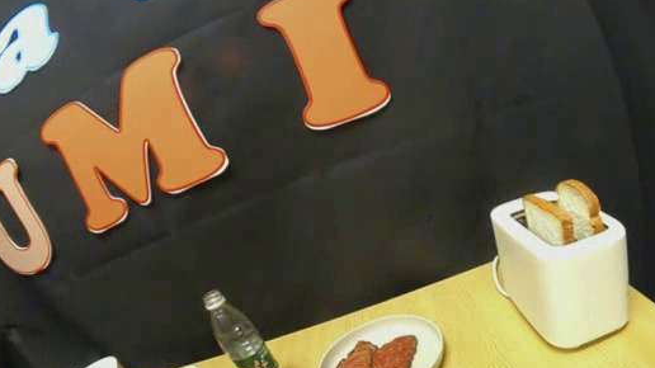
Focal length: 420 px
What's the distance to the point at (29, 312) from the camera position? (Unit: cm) About 87.2 centimeters from the camera.
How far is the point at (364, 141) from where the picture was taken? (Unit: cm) Depth: 77.8 centimeters.
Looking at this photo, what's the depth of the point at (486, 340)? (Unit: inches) It's 19.7 inches away.
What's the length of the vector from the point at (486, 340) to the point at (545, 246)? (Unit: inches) Approximately 8.1 inches.
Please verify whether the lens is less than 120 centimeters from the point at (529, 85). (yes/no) Yes
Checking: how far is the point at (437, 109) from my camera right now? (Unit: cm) The point at (437, 109) sits about 76.3 centimeters away.
